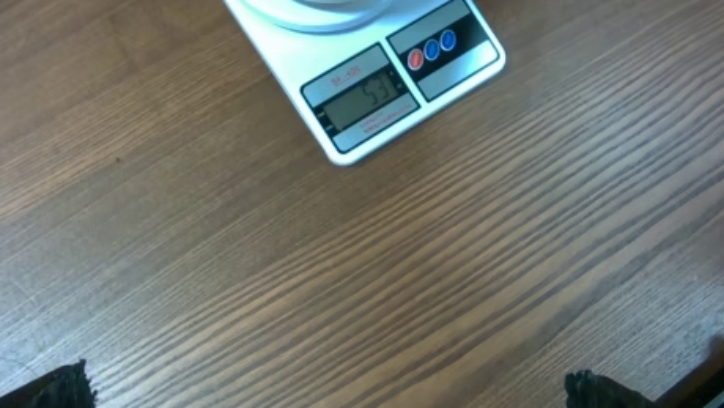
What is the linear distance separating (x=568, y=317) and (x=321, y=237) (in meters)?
0.181

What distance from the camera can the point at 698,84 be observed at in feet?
1.341

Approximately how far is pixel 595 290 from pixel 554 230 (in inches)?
1.98

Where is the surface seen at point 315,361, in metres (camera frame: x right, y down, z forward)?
(-0.031, 0.104, 0.334)

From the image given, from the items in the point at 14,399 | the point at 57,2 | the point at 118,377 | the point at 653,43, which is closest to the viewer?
the point at 14,399

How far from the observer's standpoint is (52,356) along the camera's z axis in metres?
0.316

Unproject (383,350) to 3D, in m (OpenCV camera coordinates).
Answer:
(0.014, 0.098, 0.340)

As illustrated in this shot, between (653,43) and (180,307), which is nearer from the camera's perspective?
(180,307)

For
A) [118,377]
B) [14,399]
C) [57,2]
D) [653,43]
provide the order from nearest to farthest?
[14,399], [118,377], [57,2], [653,43]

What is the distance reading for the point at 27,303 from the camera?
32.1cm

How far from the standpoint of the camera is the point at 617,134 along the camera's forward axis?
15.43 inches

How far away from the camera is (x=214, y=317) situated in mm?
332

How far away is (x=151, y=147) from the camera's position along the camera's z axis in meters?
0.351

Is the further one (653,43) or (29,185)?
(653,43)

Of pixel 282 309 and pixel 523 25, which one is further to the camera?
pixel 523 25

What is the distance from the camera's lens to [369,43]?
0.359 metres

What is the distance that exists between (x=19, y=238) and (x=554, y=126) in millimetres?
385

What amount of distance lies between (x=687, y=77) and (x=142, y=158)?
0.416 meters

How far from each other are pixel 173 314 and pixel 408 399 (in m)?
0.165

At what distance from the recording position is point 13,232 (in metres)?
0.329

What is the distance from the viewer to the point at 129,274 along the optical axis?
1.089 feet

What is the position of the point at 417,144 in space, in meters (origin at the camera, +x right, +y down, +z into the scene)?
(0.040, -0.043, 0.373)

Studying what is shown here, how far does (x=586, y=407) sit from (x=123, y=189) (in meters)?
0.325
